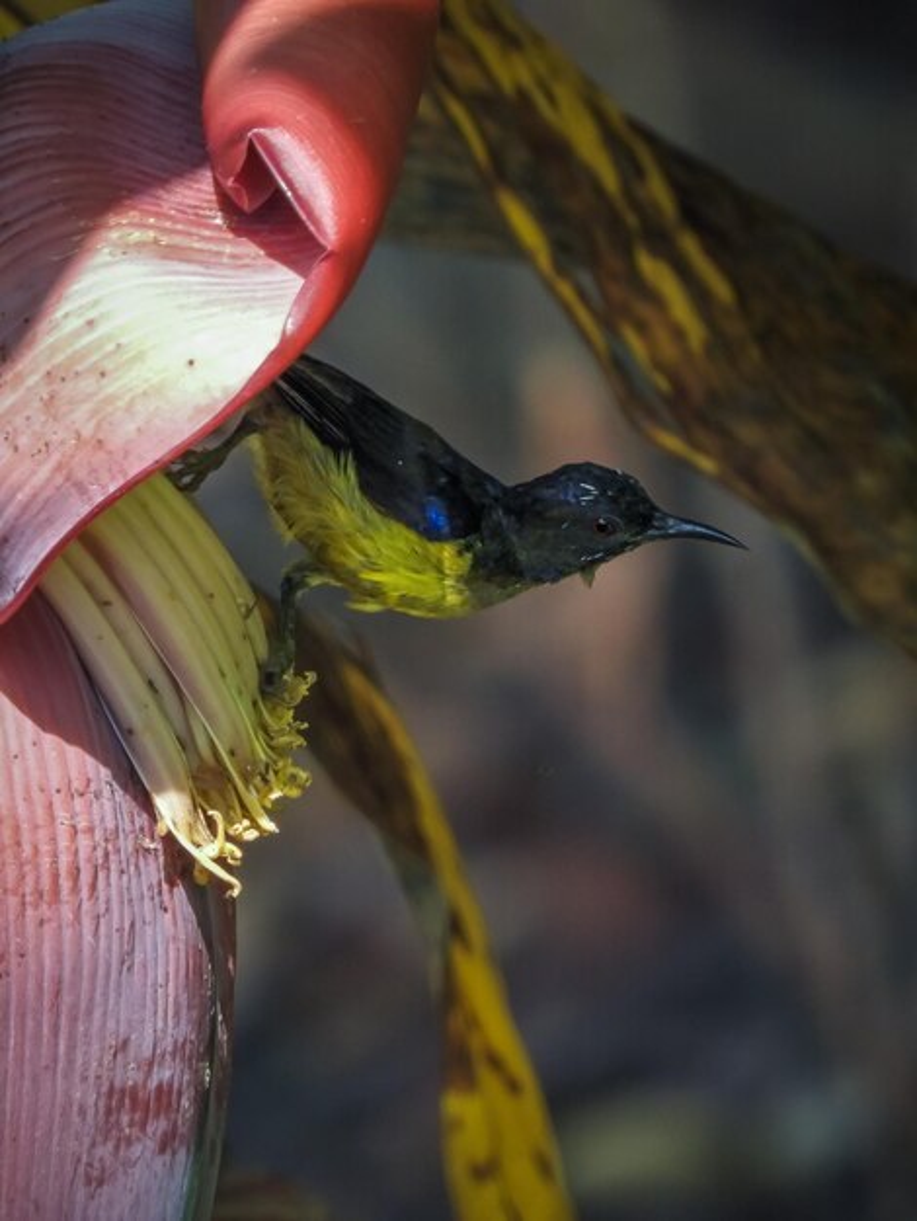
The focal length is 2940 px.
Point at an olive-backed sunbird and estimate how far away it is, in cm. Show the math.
Pixel: (432, 506)
Opposite edges: (260, 463), (740, 545)
Apparent size = √((740 - 260)² + (545 - 463)²) = 487 px
True size ≈ 7.8 cm
Depth = focal length · true size / apparent size = 2940 · 7.8 / 487 = 47.1 cm
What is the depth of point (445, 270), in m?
0.607
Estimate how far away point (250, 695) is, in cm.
41.6
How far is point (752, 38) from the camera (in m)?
0.581
